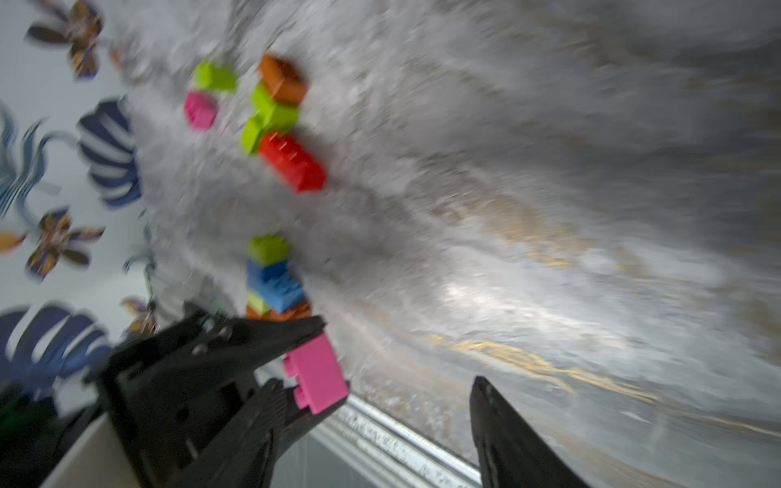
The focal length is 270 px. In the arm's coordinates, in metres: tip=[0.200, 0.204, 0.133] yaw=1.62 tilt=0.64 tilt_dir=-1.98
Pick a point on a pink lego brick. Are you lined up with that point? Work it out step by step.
Pink lego brick: pixel (310, 361)
Where the gripper would land, going straight down: (477, 284)
Gap right in the image ≈ -0.054 m
Gap up in the image ≈ -0.017 m
Image right, in the arm's axes = (cos(yaw), sin(yaw)) = (cos(1.62), sin(1.62)) = (-0.049, 0.999)
Image up, in the arm's axes = (-sin(yaw), cos(yaw)) = (-0.999, -0.049)
Move = gap right × image right + gap up × image up = -0.054 × (-0.049, 0.999) + (-0.017) × (-0.999, -0.049) = (0.020, -0.053) m
Target = tip + move = (0.200, 0.204) + (0.020, -0.053) = (0.220, 0.151) m
Distance to move = √(0.020² + (-0.053)²) = 0.057 m
Lined up (within 0.02 m)? 0.057 ≥ 0.02, so no
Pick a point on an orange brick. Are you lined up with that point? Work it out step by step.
Orange brick: pixel (280, 78)
Where the gripper would land, going straight down: (477, 284)
Gap right in the image ≈ -0.165 m
Gap up in the image ≈ 0.147 m
Image right, in the arm's axes = (cos(yaw), sin(yaw)) = (cos(1.62), sin(1.62)) = (-0.049, 0.999)
Image up, in the arm's axes = (-sin(yaw), cos(yaw)) = (-0.999, -0.049)
Move = gap right × image right + gap up × image up = -0.165 × (-0.049, 0.999) + 0.147 × (-0.999, -0.049) = (-0.139, -0.172) m
Target = tip + move = (0.200, 0.204) + (-0.139, -0.172) = (0.061, 0.032) m
Distance to move = √((-0.139)² + (-0.172)²) = 0.221 m
Lined up (within 0.02 m)? 0.221 ≥ 0.02, so no
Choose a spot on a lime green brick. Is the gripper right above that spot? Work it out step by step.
Lime green brick: pixel (267, 248)
Where the gripper would land, going straight down: (477, 284)
Gap right in the image ≈ -0.212 m
Gap up in the image ≈ 0.001 m
Image right, in the arm's axes = (cos(yaw), sin(yaw)) = (cos(1.62), sin(1.62)) = (-0.049, 0.999)
Image up, in the arm's axes = (-sin(yaw), cos(yaw)) = (-0.999, -0.049)
Move = gap right × image right + gap up × image up = -0.212 × (-0.049, 0.999) + 0.001 × (-0.999, -0.049) = (0.009, -0.212) m
Target = tip + move = (0.200, 0.204) + (0.009, -0.212) = (0.209, -0.008) m
Distance to move = √(0.009² + (-0.212)²) = 0.212 m
Lined up (within 0.02 m)? 0.212 ≥ 0.02, so no
